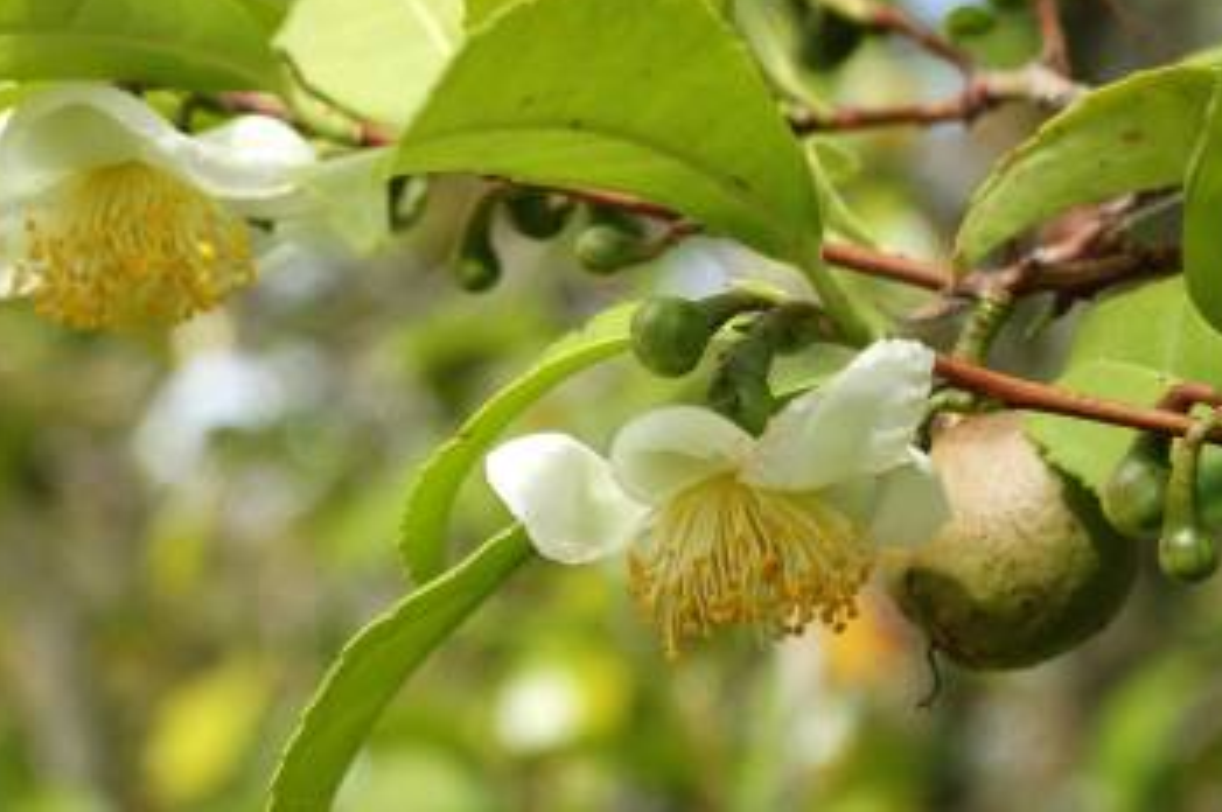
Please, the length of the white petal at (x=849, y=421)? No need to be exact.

17 millimetres

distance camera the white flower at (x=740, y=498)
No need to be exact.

333 millimetres

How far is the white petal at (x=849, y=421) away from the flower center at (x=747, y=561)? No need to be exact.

26 millimetres

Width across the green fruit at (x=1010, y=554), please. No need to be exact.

20 millimetres

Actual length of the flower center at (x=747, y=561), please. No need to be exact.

20 millimetres

